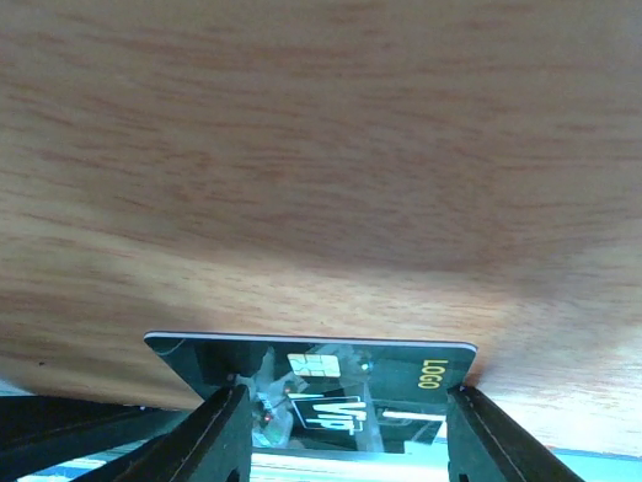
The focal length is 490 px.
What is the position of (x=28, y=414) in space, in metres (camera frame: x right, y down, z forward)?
(-0.066, 0.039, 0.112)

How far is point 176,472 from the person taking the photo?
2.44 inches

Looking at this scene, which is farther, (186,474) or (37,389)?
(37,389)

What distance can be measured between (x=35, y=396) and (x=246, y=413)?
5.9cm

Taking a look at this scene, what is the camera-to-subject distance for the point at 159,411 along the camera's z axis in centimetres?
12.3

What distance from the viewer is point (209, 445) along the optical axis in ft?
0.229

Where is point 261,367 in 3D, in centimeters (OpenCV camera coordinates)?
(-1.2, 2.5, 9.8)

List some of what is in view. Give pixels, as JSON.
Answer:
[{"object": "card", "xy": [325, 379]}]

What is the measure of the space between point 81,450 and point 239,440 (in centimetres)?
5.3

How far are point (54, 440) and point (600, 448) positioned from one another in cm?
14.0

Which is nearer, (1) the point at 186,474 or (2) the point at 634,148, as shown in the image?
(2) the point at 634,148

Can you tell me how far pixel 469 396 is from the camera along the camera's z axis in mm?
83

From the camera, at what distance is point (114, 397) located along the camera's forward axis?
0.116 metres

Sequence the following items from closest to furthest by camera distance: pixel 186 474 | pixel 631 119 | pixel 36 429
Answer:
pixel 631 119
pixel 186 474
pixel 36 429

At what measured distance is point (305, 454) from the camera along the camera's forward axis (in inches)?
6.02

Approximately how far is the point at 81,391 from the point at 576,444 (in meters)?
0.128

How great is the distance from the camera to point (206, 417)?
77 millimetres

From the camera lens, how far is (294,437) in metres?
0.134
